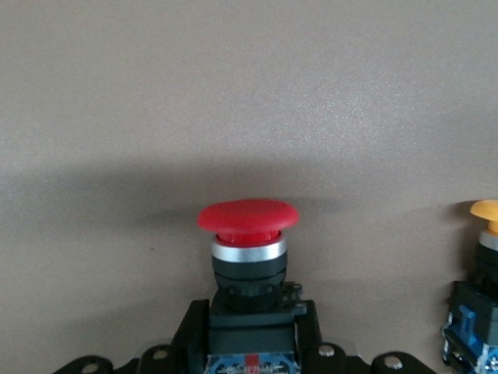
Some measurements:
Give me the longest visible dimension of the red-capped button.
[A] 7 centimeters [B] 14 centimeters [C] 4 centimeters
[C]
